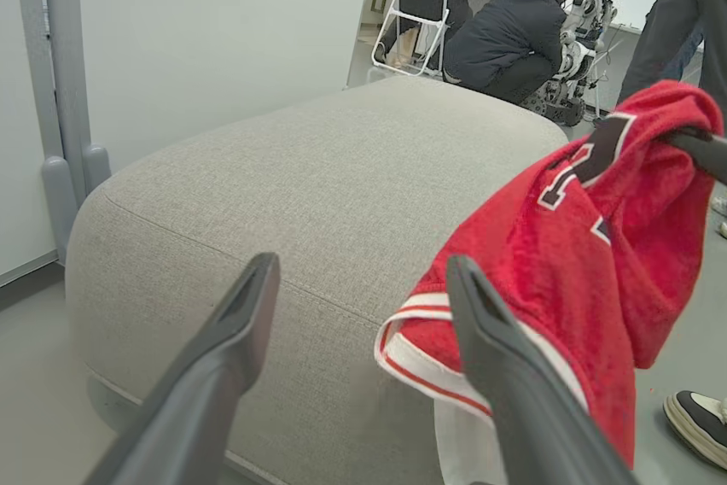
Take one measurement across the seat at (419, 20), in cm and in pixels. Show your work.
Actual span ≈ 41.7 cm
Edges: (386, 13), (445, 26)
Apparent span = √((445 - 386)² + (26 - 13)²) = 60 px
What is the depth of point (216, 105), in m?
0.881
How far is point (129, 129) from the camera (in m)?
0.709
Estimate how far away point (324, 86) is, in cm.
127.0
